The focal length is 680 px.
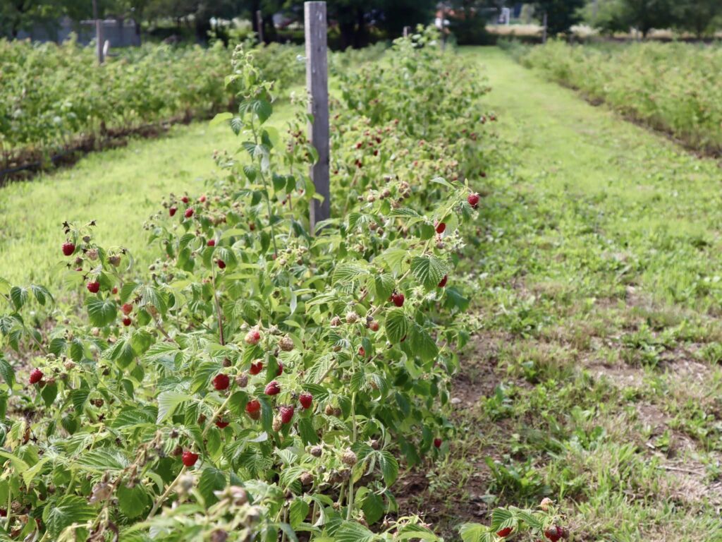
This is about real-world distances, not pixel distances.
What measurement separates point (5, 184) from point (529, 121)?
8.65 m

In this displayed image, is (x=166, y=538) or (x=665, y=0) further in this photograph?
(x=665, y=0)

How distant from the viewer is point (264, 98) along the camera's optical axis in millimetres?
2617

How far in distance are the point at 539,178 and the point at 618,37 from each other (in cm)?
3737

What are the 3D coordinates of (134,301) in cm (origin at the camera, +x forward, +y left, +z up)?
(217, 73, -10)

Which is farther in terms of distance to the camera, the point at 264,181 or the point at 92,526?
the point at 264,181

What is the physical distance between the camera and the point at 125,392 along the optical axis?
2.14 meters

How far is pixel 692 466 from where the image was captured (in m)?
2.85

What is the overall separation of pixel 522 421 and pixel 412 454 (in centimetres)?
92

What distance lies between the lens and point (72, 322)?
7.75 ft

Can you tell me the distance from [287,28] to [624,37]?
20.2m

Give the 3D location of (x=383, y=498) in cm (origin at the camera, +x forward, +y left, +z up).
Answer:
(248, -8, -83)

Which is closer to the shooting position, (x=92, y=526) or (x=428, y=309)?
(x=92, y=526)

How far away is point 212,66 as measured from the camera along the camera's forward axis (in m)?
12.1

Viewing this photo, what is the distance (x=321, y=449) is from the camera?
4.67 ft

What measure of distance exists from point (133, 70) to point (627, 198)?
747 centimetres

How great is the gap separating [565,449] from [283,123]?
9028 mm

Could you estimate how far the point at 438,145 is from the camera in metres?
4.87

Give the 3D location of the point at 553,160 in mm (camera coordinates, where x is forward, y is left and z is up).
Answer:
(8648, -2454, 1409)

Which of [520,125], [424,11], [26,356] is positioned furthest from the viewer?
[424,11]

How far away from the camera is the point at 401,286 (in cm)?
202

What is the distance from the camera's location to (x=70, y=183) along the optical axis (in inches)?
273

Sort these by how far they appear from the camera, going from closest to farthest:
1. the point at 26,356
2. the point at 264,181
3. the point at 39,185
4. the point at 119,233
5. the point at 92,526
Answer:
the point at 92,526 < the point at 264,181 < the point at 26,356 < the point at 119,233 < the point at 39,185
